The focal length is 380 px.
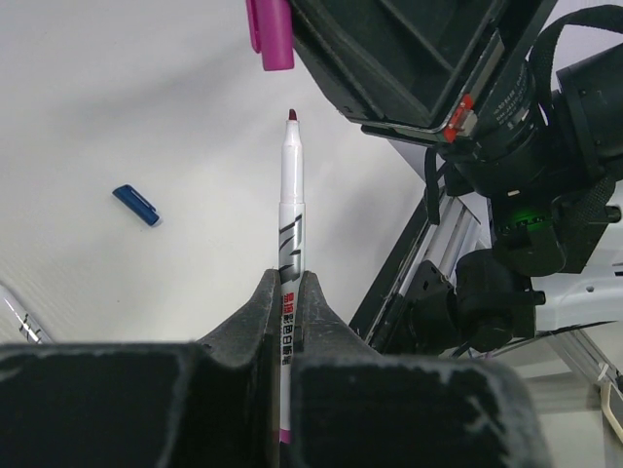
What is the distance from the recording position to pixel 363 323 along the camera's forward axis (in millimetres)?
425

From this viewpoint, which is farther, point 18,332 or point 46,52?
point 46,52

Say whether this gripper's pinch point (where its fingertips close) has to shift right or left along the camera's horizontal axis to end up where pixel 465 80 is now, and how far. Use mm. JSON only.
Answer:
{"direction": "right", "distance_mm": 62}

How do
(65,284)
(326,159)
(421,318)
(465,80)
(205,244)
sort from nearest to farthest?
1. (465,80)
2. (65,284)
3. (205,244)
4. (421,318)
5. (326,159)

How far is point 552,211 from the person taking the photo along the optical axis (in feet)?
0.788

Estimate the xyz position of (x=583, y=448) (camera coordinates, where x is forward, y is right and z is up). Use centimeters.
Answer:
(63.7, 46.1, -35.7)

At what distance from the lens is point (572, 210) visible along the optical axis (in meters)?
0.238

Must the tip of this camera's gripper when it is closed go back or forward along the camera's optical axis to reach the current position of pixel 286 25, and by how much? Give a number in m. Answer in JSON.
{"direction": "back", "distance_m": 0.024}

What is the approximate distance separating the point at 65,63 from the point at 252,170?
7.75 inches

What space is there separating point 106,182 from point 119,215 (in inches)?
1.25

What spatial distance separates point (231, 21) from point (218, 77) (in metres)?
0.117

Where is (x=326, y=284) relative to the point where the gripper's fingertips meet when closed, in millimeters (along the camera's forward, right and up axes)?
(266, 16, -33)

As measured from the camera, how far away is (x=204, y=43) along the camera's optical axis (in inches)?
18.28

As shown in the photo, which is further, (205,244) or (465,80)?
(205,244)

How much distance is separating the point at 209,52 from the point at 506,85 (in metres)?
0.394

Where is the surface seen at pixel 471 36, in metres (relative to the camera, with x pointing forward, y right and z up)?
(0.152, 0.065, 0.080)

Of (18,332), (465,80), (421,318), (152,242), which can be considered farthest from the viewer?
(421,318)

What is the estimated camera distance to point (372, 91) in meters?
0.152

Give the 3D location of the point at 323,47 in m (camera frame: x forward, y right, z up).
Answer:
(0.138, 0.005, 0.069)

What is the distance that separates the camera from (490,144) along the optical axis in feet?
0.675

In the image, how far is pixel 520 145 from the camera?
0.692 ft

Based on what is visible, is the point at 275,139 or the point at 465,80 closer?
the point at 465,80

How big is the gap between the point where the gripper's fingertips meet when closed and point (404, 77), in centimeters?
8.9

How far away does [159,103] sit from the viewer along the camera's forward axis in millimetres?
387

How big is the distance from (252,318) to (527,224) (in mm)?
217

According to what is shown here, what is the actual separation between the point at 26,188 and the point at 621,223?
1.376 feet

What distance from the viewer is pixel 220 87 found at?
1.467ft
